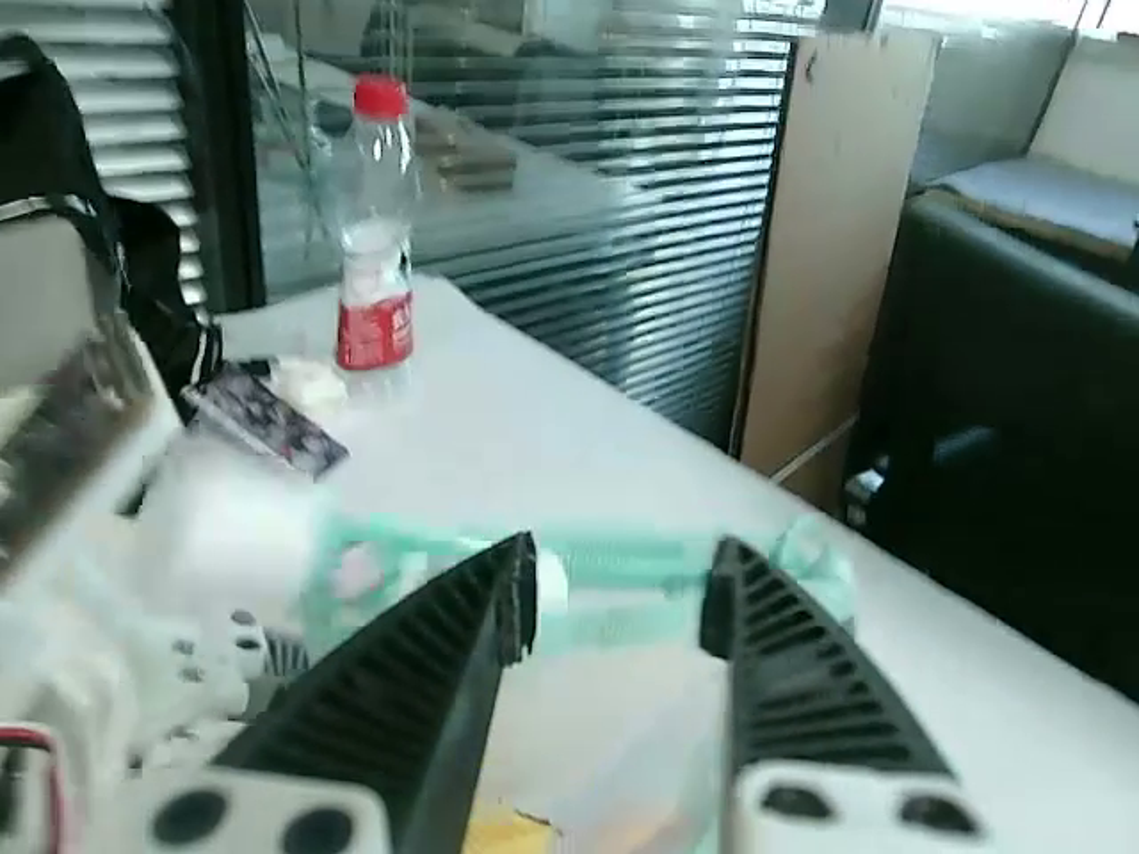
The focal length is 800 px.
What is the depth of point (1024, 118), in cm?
159.9
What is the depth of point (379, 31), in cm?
71.9
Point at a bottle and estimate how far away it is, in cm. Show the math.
Pixel: (381, 178)
Opposite edges: (370, 392), (381, 77)
Size in the image = √((381 - 370)² + (392 - 77)²) = 315 px
Real size ≈ 20.8 cm
Depth = focal length × real size / size in the image = 800 × 20.8 / 315 = 52.8 cm
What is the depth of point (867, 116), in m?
1.140
